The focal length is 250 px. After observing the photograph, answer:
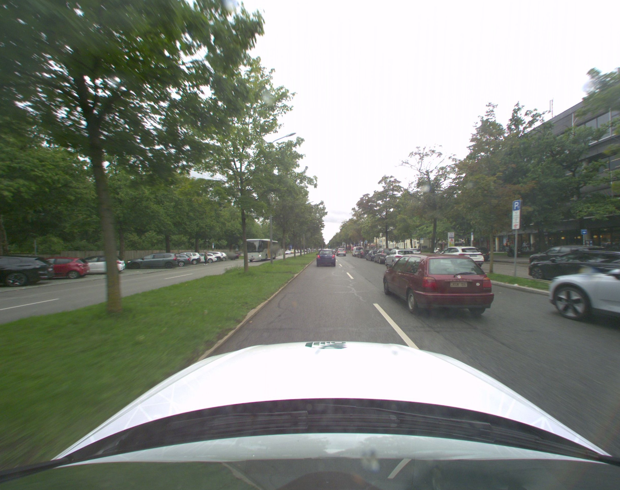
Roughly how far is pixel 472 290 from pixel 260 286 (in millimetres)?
6565

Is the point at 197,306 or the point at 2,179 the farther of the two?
the point at 2,179

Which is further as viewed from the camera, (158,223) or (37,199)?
(158,223)

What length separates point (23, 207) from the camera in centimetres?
1827

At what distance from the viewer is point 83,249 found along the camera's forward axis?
3494cm

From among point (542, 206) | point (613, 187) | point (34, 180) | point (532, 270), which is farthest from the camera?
point (542, 206)

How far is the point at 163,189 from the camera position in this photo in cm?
690

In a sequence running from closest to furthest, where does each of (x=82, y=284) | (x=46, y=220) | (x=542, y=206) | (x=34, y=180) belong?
(x=82, y=284)
(x=34, y=180)
(x=542, y=206)
(x=46, y=220)

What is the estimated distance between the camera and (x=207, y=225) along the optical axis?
35.5 m

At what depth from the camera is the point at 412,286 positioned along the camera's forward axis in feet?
17.8

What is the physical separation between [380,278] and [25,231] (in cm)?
4885

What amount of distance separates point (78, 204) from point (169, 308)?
20682mm

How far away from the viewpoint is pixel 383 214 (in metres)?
31.8

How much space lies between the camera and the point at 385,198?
106 ft

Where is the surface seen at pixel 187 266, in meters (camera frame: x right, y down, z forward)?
(-14.95, 2.58, 31.24)

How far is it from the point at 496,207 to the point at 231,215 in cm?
5514

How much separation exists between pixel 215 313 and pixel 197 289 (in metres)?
4.29

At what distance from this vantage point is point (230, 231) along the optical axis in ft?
177

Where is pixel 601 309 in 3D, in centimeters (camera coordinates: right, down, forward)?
(566, 124, 452)

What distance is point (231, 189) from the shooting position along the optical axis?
11714mm

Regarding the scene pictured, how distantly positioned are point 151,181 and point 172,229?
27.9 metres

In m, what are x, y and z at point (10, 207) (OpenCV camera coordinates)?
(-19.68, -2.40, 17.43)
